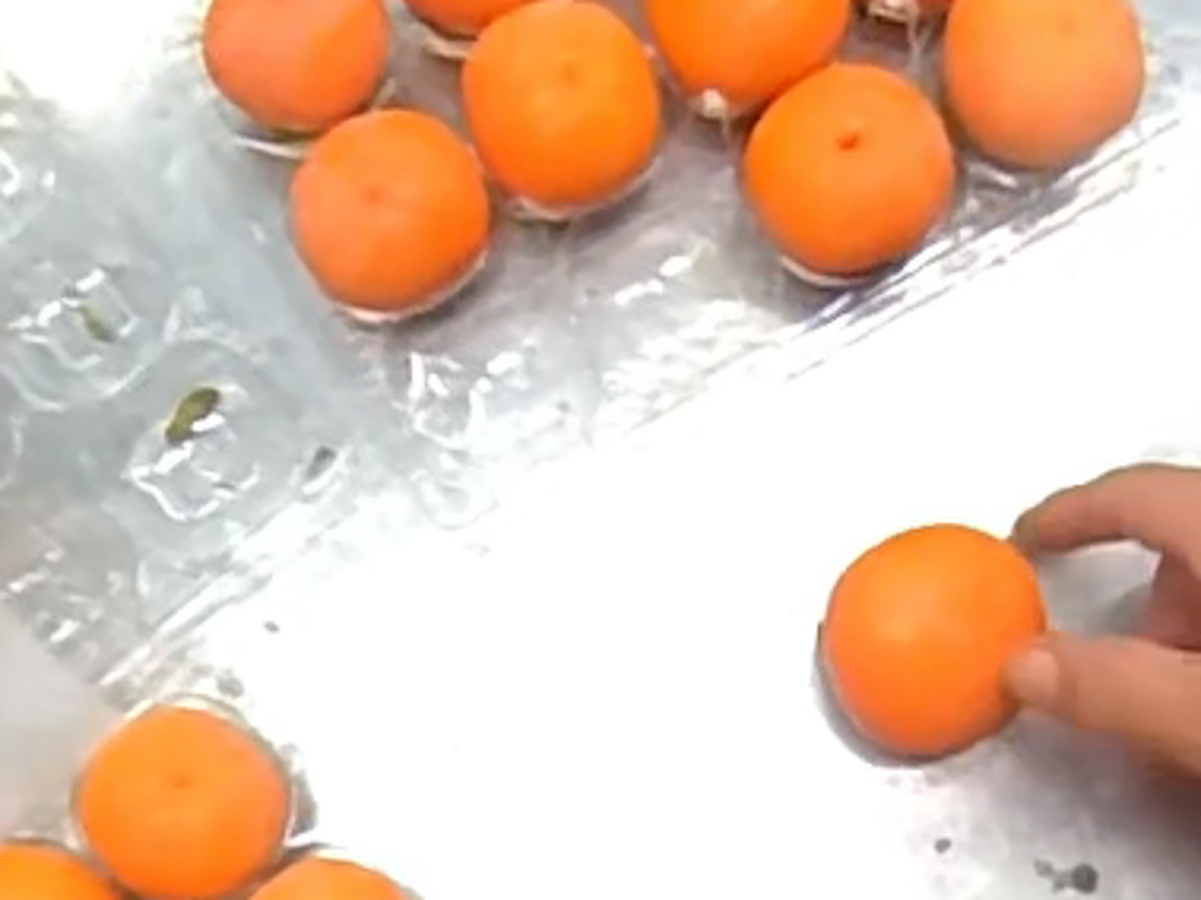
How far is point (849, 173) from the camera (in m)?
0.432
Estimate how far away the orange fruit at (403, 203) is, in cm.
46.2
